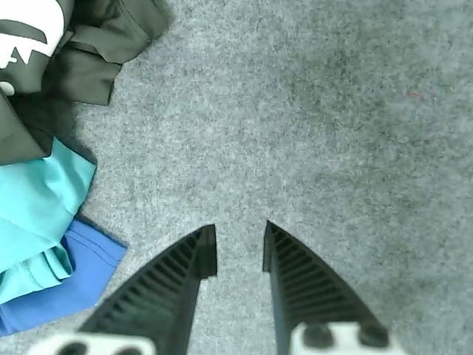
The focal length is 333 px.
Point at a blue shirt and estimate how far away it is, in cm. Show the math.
Position in the image: (53, 291)
Edge pixels: (25, 330), (106, 235)
Apparent size = sqrt((106 - 25)**2 + (330 - 235)**2) = 125 px
Real size ~ 9.0 cm
Depth = focal length * real size / apparent size = 333 * 9.0 / 125 = 24.0 cm
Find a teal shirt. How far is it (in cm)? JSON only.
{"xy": [36, 200], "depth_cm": 21.5}
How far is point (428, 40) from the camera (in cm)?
21.5
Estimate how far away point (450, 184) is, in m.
0.231
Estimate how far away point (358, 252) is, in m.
0.243
